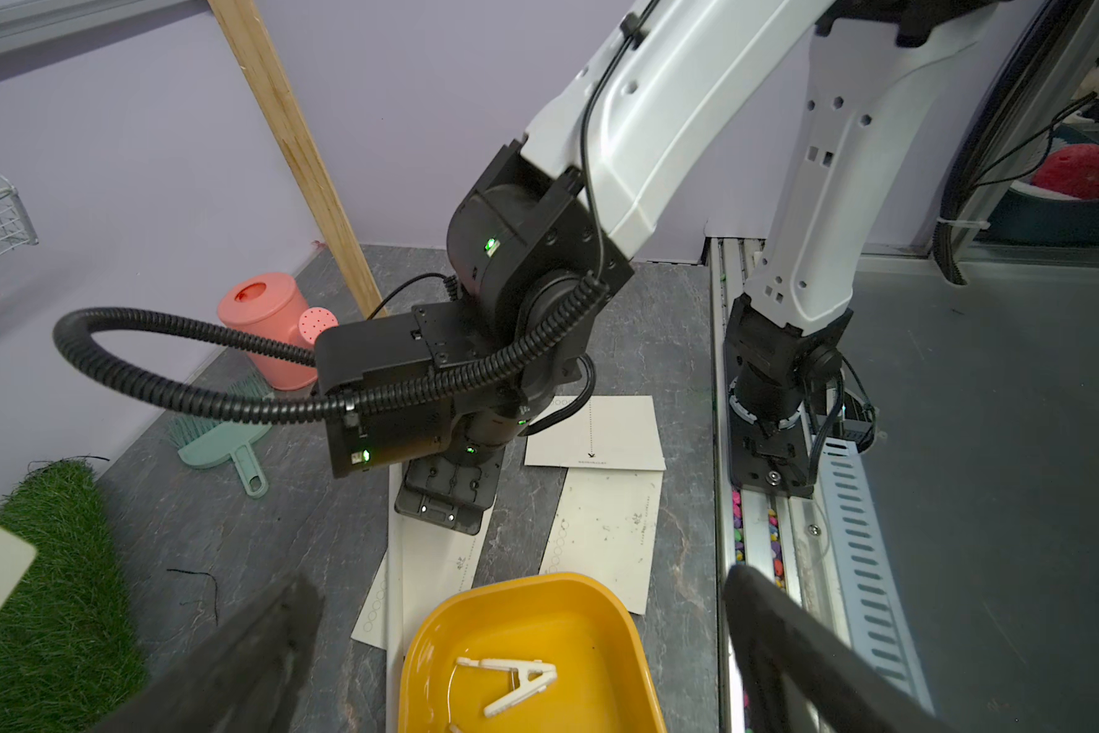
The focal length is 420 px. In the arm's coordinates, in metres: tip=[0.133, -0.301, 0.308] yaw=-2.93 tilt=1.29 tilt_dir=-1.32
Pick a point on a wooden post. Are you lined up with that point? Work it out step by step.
Wooden post: at (234, 14)
Going straight down, the gripper lands: below the image
Error right in the image ≈ -0.182 m
Error up in the image ≈ 0.330 m
Image right, in the arm's axes = (cos(yaw), sin(yaw)) = (cos(-2.93), sin(-2.93)) = (-0.978, -0.210)
Image up, in the arm's axes = (-sin(yaw), cos(yaw)) = (0.210, -0.978)
Move = error right × image right + error up × image up = -0.182 × (-0.978, -0.210) + 0.330 × (0.210, -0.978) = (0.247, -0.285) m
New position = tip + move = (0.133, -0.301) + (0.247, -0.285) = (0.380, -0.586) m
Distance to move = √(0.247² + (-0.285)²) = 0.377 m
Lined up (within 0.02 m)? 0.377 ≥ 0.02, so no
